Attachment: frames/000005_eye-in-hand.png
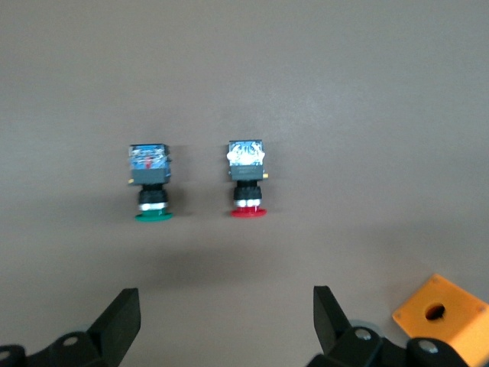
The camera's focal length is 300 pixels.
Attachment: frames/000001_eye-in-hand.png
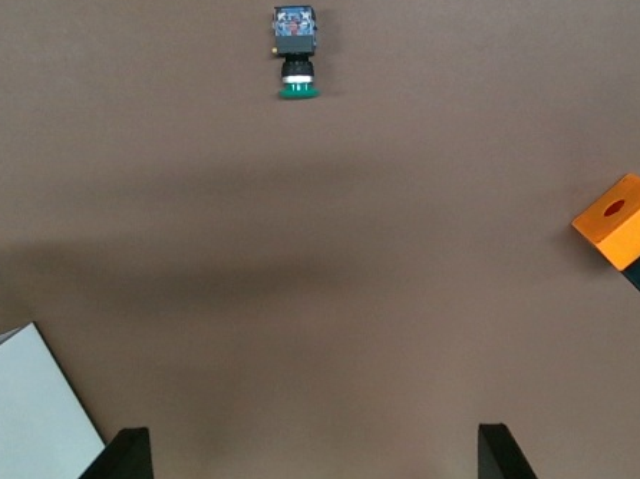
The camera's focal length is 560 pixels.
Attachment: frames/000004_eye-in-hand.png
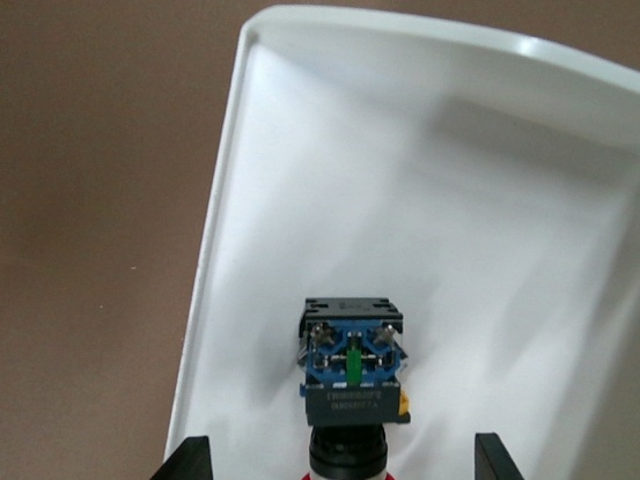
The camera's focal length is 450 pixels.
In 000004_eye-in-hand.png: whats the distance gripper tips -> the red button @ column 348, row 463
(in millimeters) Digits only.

8

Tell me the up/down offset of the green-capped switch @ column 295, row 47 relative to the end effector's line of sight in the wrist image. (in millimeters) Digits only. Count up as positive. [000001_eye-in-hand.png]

+184

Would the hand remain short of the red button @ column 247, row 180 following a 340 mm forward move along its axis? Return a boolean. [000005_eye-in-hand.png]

False

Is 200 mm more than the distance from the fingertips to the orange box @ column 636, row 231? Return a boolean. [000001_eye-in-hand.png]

False

